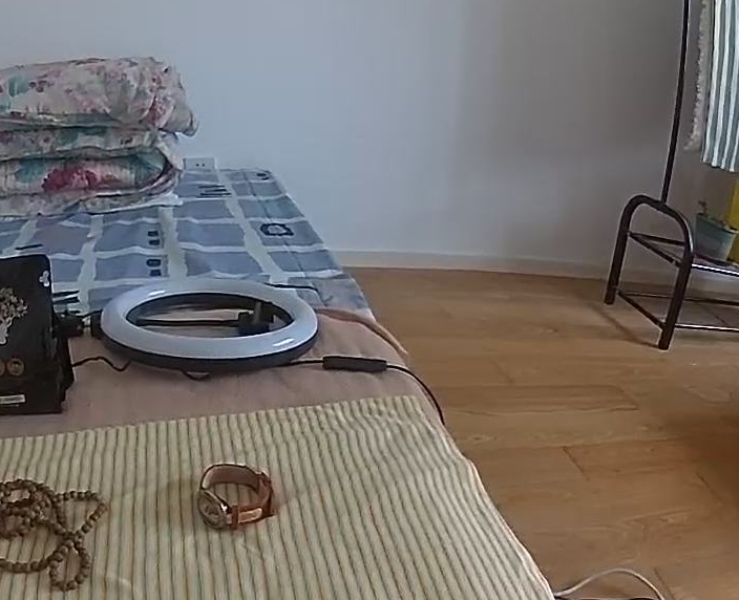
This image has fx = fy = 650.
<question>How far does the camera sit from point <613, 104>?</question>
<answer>approximately 206.1 cm</answer>
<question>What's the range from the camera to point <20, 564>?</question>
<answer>approximately 36.4 cm</answer>
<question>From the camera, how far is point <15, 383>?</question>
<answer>approximately 53.6 cm</answer>
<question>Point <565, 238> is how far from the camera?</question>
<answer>approximately 221.0 cm</answer>
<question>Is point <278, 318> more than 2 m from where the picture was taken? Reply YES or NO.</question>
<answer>NO</answer>
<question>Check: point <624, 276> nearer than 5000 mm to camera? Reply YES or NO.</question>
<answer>YES</answer>
